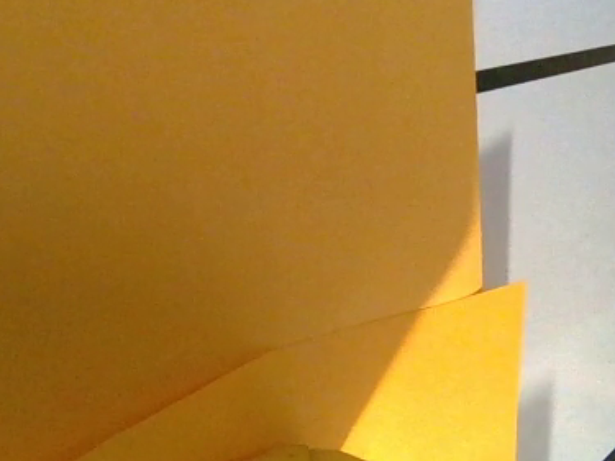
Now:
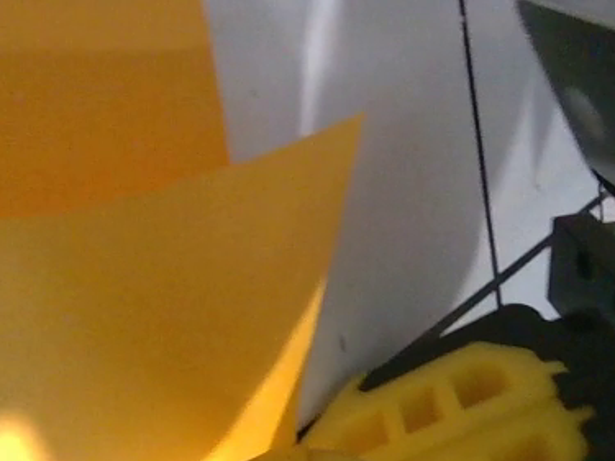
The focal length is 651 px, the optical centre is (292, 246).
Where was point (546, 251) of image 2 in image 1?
out of view
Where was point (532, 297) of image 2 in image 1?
out of view
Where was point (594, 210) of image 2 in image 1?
out of view
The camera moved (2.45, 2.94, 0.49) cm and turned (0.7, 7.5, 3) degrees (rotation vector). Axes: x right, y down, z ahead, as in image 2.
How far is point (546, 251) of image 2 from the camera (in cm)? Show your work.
In image 1: out of view, so can't triangulate
Depth by eye ≈ 22.8 cm
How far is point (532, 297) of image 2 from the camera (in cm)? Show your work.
In image 1: out of view, so can't triangulate
Depth by eye ≈ 21.9 cm
